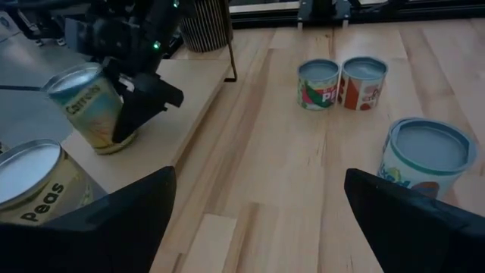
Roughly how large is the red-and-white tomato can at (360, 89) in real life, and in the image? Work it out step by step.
Actual span ≈ 8.1 cm
Edge pixels: (356, 109), (367, 57)
Span in pixels = √((367 − 356)² + (109 − 57)²) = 53 px
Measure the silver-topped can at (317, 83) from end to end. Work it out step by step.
Actual span ≈ 7.9 cm
Edge pixels: (317, 109), (318, 59)
Span in pixels = √((318 − 317)² + (109 − 59)²) = 50 px
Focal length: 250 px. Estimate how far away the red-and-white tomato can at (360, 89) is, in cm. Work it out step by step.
Distance from the camera = focal length × actual span ÷ span in pixels = 250 × 8.1 ÷ 53 = 38.2 cm
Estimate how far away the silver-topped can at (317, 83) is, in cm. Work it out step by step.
Distance from the camera = focal length × actual span ÷ span in pixels = 250 × 7.9 ÷ 50 = 39.5 cm
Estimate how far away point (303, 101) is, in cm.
40.1
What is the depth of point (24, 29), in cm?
335.6
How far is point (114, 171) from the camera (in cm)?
31.1
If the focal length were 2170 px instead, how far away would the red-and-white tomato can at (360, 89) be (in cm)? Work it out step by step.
Distance from the camera = focal length × actual span ÷ span in pixels = 2170 × 8.1 ÷ 53 = 331.6 cm
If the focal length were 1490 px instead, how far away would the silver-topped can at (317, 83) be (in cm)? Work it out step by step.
Distance from the camera = focal length × actual span ÷ span in pixels = 1490 × 7.9 ÷ 50 = 235.4 cm
